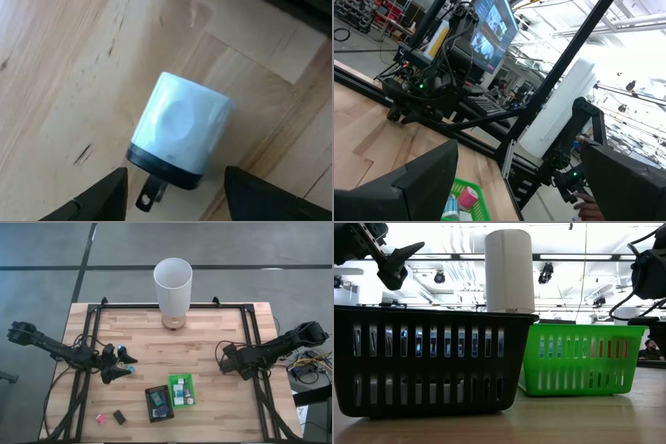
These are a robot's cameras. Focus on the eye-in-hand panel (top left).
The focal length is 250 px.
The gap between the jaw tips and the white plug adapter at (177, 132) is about 0.032 metres.
